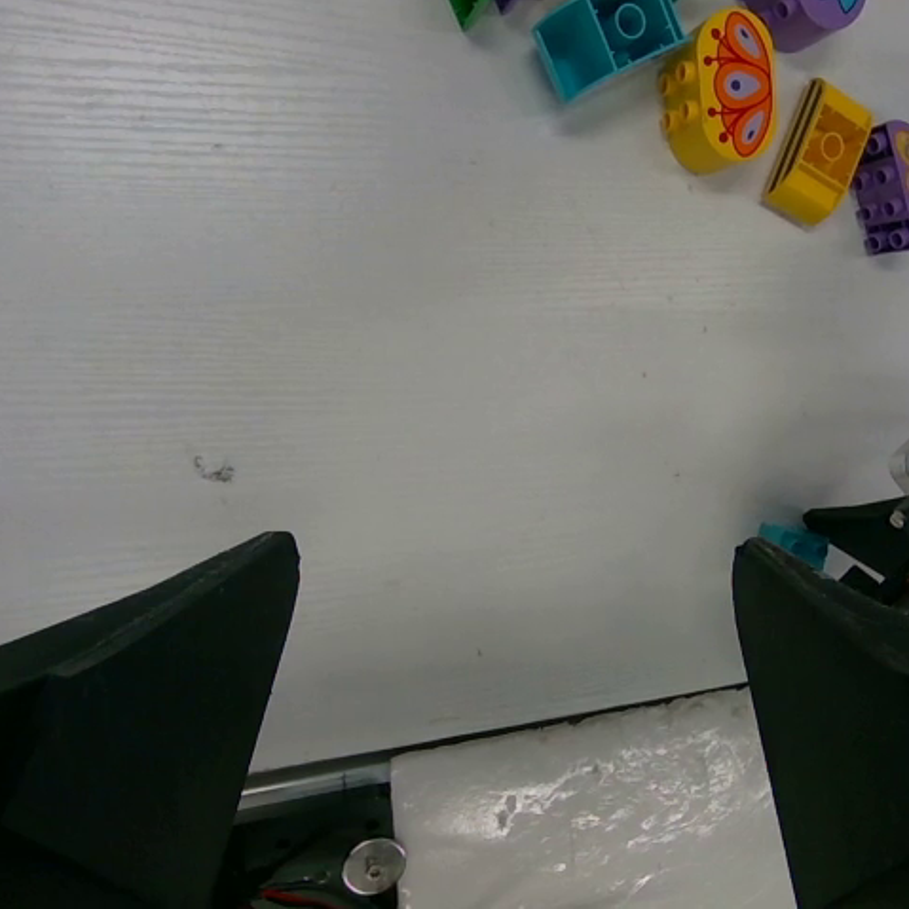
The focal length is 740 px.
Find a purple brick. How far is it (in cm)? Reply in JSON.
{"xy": [892, 183], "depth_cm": 35.6}
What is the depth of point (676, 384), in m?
0.366
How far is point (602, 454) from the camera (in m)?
0.359
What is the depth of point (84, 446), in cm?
28.8
